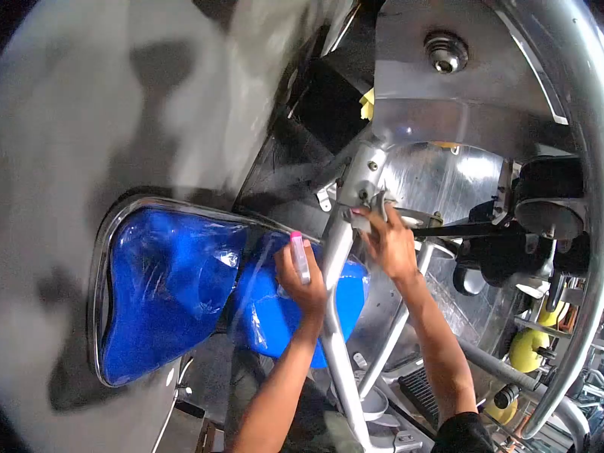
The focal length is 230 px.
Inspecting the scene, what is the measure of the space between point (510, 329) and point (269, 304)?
239.1 centimetres

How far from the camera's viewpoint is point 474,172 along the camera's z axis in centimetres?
124.5

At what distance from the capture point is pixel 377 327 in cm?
113.8

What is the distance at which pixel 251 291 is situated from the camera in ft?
2.05

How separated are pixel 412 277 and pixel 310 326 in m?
0.19

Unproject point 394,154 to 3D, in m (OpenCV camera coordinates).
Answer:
(0.500, -0.396, 1.146)

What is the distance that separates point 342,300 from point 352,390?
0.27 metres

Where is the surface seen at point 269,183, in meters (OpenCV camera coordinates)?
(-0.150, -0.197, 1.044)

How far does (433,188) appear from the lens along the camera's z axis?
3.970 feet

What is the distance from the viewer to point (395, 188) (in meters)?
1.17

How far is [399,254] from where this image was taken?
0.36 m

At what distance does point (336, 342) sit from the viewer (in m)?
0.43

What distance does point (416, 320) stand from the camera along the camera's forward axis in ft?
1.07

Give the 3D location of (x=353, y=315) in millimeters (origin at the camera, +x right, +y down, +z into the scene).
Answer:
(156, 271, 658)

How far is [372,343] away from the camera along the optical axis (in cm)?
112.5
